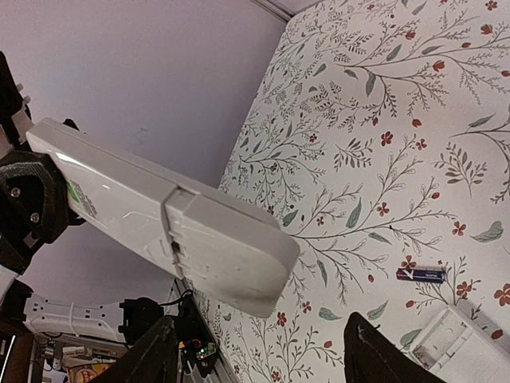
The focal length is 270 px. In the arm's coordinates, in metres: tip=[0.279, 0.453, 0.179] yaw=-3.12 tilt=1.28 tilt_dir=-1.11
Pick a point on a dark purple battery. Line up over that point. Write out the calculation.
Dark purple battery: at (404, 274)
Spot straight below the gripper: (429, 320)
Offset right in the picture: about -0.011 m
Offset up in the picture: about 0.044 m
Picture right, in the arm's axes = (cos(yaw), sin(yaw)) = (cos(-3.12), sin(-3.12)) = (-1.000, -0.022)
Picture up, in the arm's axes = (-sin(yaw), cos(yaw)) = (0.022, -1.000)
Move = offset right * picture right + offset up * picture up = -0.011 * (-1.000, -0.022) + 0.044 * (0.022, -1.000) = (0.012, -0.044) m
Target = tip + move = (0.279, 0.453) + (0.012, -0.044) = (0.291, 0.409) m
Distance to move = sqrt(0.012^2 + (-0.044)^2) = 0.046 m
Lined up before the move (within 0.02 m)? 0.046 >= 0.02, so no
